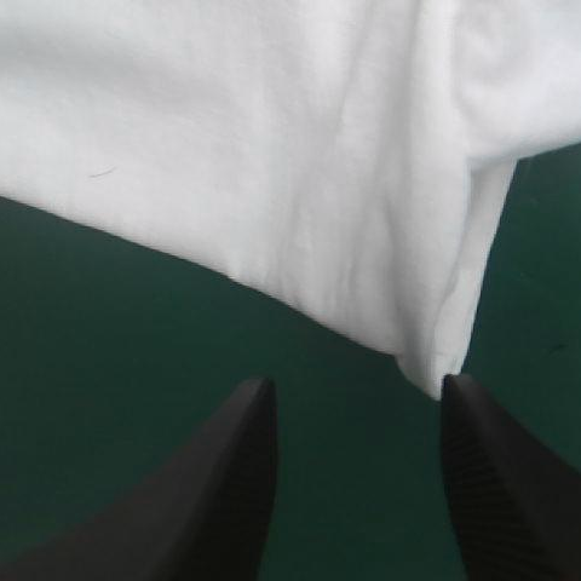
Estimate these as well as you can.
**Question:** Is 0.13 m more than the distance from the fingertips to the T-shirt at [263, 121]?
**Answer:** yes

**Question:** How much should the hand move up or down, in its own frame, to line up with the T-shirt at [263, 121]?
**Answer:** up by 0.052 m

